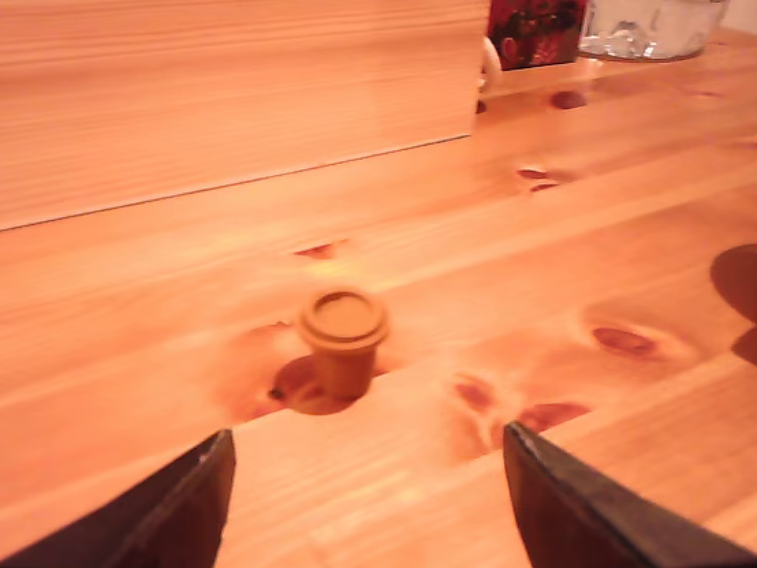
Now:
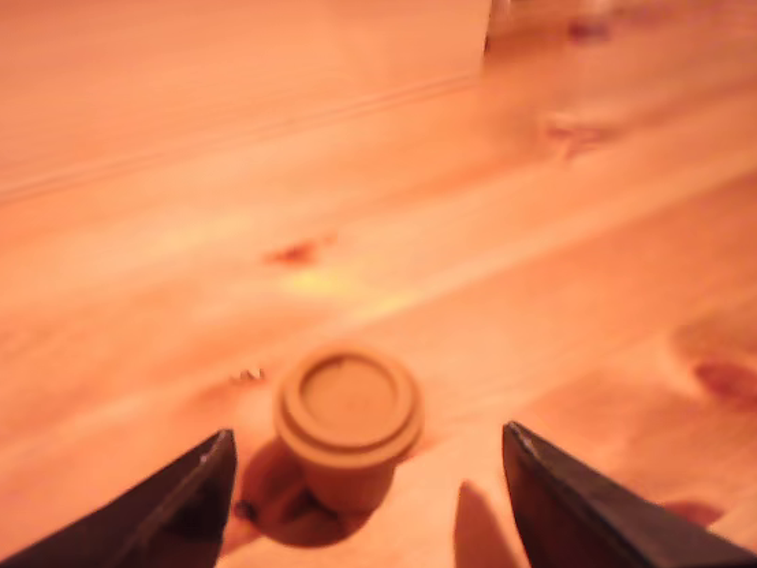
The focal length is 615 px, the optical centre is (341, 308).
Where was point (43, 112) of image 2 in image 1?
[145, 147]
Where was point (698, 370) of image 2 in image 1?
[595, 331]
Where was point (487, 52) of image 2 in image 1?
[479, 114]
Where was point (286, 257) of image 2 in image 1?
[311, 253]
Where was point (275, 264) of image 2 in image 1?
[303, 257]
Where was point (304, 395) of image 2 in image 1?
[316, 312]
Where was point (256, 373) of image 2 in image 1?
[287, 322]
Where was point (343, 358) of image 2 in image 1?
[341, 294]
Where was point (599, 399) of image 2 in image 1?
[521, 345]
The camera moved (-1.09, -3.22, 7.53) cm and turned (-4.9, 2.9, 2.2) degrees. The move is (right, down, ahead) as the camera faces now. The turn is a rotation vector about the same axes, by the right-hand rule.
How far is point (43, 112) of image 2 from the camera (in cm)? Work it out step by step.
Match in image 1: (145, 147)
Lens distortion: small
Without the rotation = (145, 147) rotated by (4.9, -2.9, -2.2) degrees = (97, 95)
Shift in x = 97 - 43 = 54 px
Pixels from centre = 97 - 341 = -244 px
Depth = (focal length * move right - pixels from centre * move ahead) / shift = (615 * (-1.09) - (-244) * 7.53) / 54 = (-670.35 - (-1837.32)) / 54 = 1166.97 / 54 = 21.6 cm
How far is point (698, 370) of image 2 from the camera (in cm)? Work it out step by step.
Match in image 1: (595, 331)
Lens distortion: small
Without the rotation = (595, 331) rotated by (4.9, -2.9, -2.2) degrees = (559, 269)
Shift in x = 559 - 698 = -139 px
Pixels from centre = 559 - 341 = 218 px
Depth = (focal length * move right - pixels from centre * move ahead) / shift = (615 * (-1.09) - 218 * 7.53) / (-139) = (-670.35 - 1641.54) / (-139) = -2311.89 / (-139) = 16.6 cm
